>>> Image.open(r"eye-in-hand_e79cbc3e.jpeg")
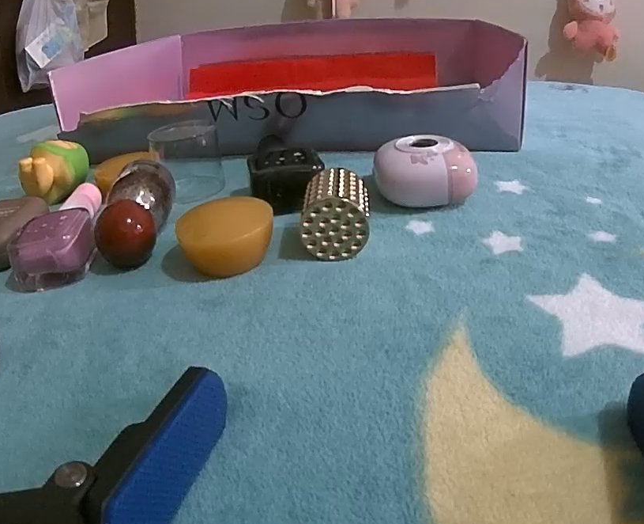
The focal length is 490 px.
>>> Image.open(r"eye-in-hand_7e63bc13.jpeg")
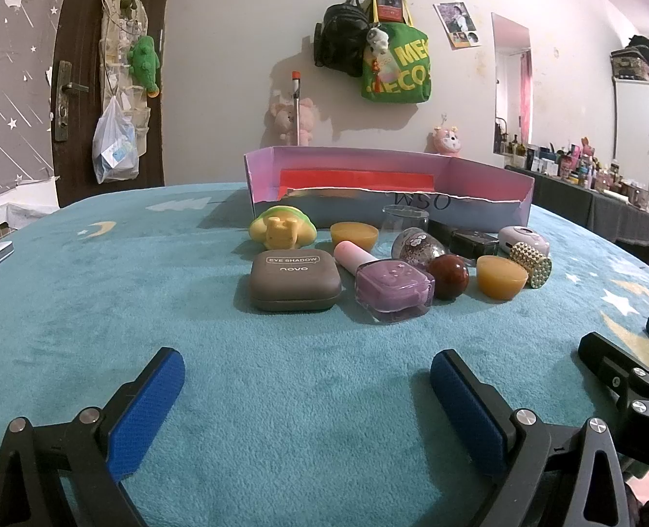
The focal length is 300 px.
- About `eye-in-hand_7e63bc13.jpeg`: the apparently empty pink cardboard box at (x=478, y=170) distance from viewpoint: 39.8 centimetres
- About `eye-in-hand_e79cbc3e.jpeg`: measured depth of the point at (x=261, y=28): 45.1 centimetres
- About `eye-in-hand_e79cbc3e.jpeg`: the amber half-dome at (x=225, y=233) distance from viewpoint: 16.9 centimetres
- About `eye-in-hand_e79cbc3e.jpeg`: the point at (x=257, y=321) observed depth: 15.0 centimetres
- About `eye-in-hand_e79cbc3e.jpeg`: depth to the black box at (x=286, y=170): 20.9 centimetres
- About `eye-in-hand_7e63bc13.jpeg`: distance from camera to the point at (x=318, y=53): 109.5 centimetres
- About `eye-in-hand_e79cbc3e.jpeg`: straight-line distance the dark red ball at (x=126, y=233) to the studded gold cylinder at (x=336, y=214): 8.2 centimetres
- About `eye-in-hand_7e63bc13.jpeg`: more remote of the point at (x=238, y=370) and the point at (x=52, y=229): The point at (x=52, y=229)
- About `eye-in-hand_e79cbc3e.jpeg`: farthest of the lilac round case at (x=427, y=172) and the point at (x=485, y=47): The point at (x=485, y=47)
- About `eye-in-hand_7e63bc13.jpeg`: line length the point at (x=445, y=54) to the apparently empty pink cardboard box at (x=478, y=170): 127.0 centimetres
